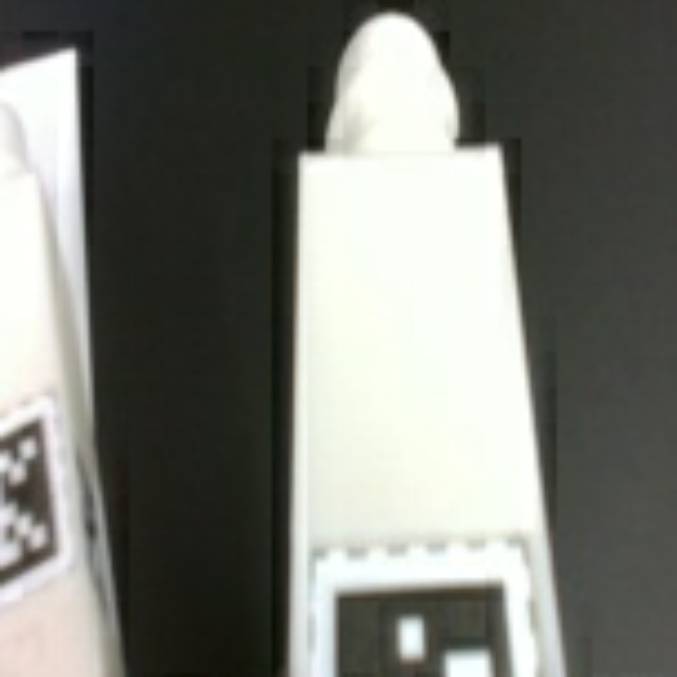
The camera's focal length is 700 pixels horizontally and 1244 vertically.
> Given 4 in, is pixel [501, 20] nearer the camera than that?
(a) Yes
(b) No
b
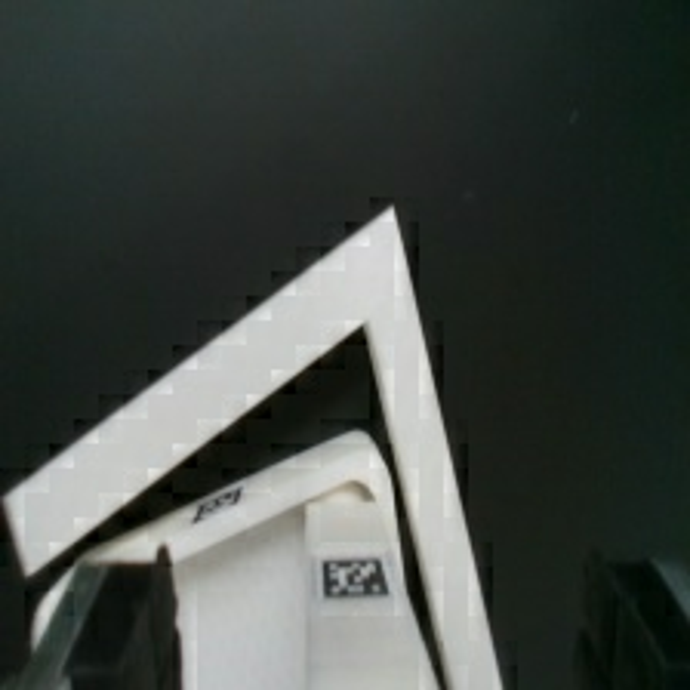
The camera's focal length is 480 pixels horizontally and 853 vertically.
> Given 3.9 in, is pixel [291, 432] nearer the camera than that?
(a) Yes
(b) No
b
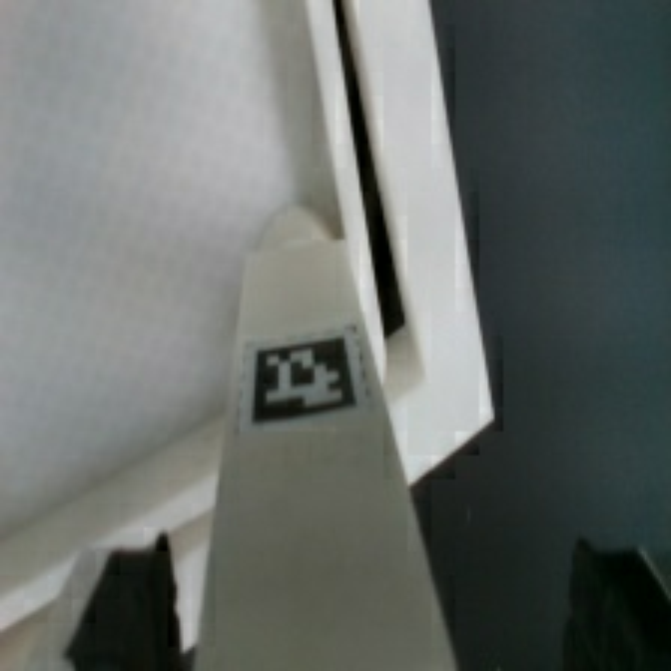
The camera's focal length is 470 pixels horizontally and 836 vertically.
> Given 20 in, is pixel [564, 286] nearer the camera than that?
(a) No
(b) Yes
b
